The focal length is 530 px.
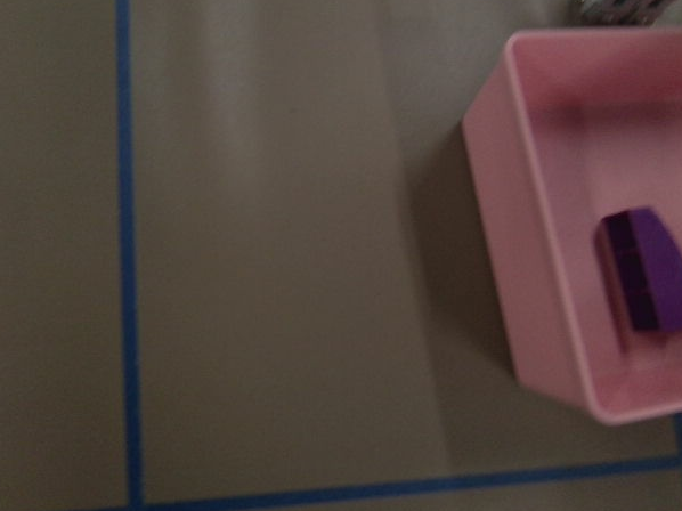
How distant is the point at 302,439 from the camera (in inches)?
14.32

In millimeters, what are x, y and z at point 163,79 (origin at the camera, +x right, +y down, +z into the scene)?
(-129, -128, 388)

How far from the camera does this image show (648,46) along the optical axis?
357mm

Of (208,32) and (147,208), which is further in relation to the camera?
(208,32)

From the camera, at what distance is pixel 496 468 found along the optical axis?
0.380m

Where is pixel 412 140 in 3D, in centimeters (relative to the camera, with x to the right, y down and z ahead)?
(5.5, -8.8, 40.8)

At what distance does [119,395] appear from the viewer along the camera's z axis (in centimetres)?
35.1

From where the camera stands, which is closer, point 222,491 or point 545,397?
point 222,491

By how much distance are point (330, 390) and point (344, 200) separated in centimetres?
13.8

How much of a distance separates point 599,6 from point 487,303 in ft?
0.856

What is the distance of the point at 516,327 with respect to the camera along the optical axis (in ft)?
1.209

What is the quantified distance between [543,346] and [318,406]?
0.155m

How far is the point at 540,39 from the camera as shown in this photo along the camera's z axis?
1.076 ft

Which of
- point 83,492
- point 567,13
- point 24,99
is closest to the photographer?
point 83,492

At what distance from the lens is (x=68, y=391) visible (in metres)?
0.347

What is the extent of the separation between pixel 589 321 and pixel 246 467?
0.275 meters

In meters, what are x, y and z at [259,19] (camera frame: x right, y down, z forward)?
(-0.062, -0.179, 0.407)

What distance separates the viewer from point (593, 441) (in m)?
0.393

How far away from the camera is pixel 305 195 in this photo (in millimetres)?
390

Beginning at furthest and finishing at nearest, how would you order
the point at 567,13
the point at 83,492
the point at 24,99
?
1. the point at 567,13
2. the point at 24,99
3. the point at 83,492

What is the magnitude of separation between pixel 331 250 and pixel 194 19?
0.201 m

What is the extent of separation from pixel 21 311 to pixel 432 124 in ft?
1.049
